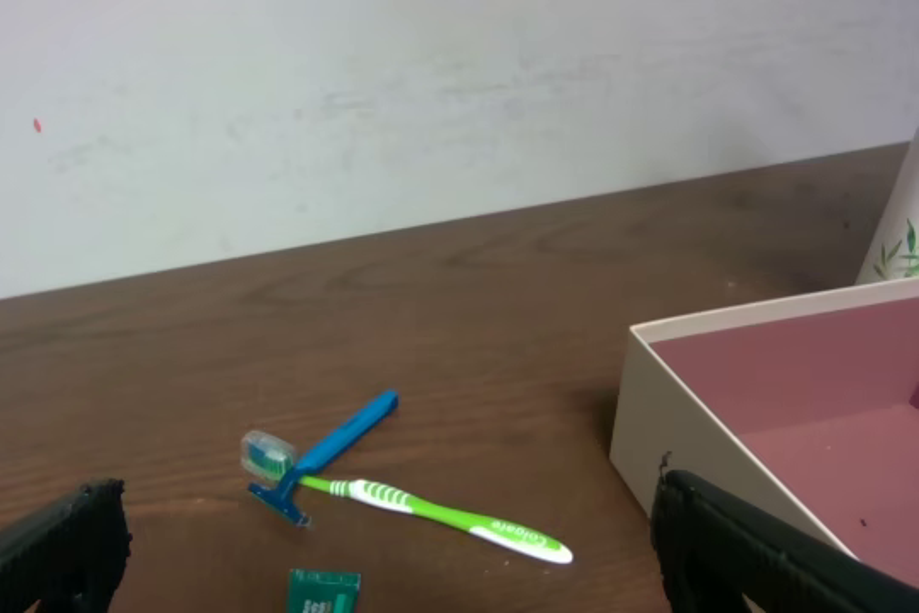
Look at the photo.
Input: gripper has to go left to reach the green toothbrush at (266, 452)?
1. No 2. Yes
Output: 2
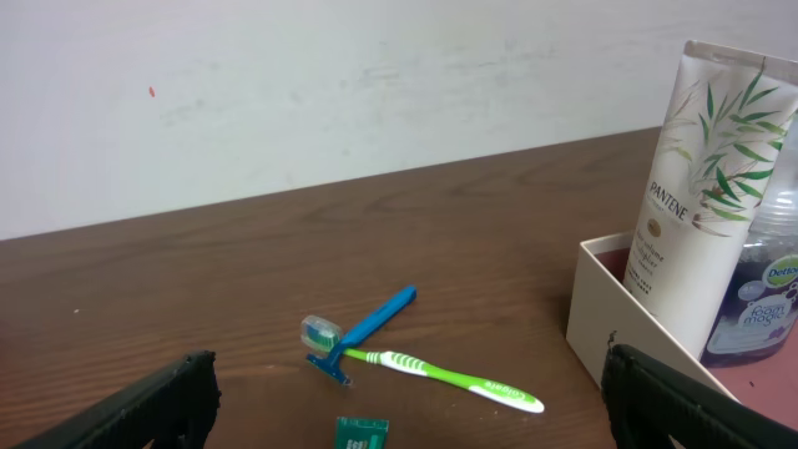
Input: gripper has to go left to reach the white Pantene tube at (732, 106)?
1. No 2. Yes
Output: 1
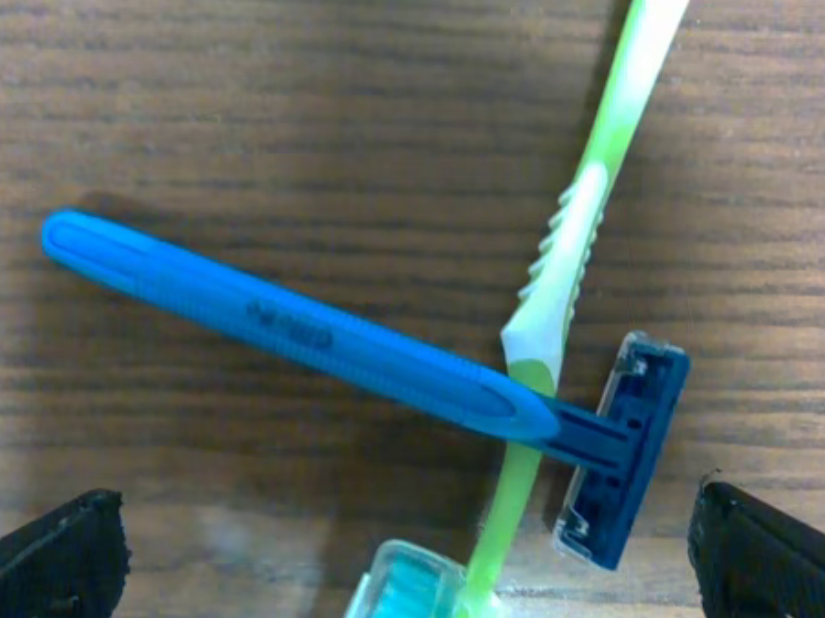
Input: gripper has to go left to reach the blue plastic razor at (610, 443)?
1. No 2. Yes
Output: 1
